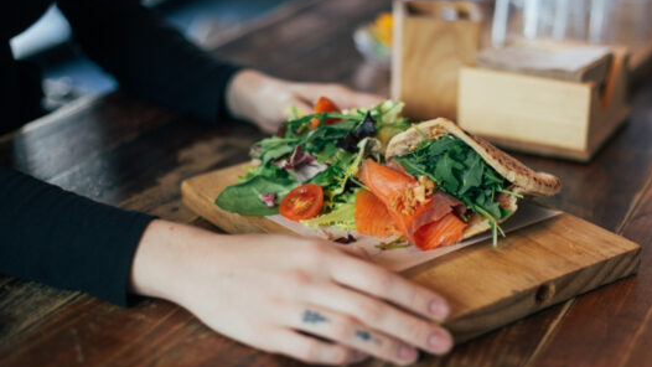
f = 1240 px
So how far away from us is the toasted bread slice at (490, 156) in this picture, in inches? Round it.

35in

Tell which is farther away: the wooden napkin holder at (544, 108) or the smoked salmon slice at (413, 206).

the wooden napkin holder

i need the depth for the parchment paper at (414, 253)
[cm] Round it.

89cm

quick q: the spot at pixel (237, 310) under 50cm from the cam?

no

